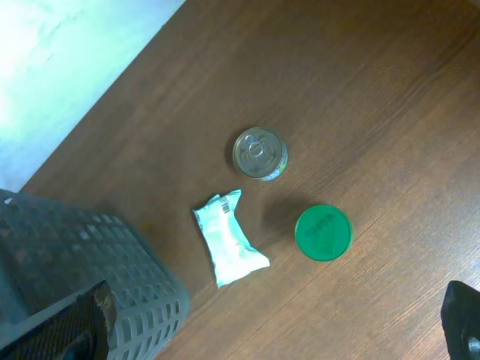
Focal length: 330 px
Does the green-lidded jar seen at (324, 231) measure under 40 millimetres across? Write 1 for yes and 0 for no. 0
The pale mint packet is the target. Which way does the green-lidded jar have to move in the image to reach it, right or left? left
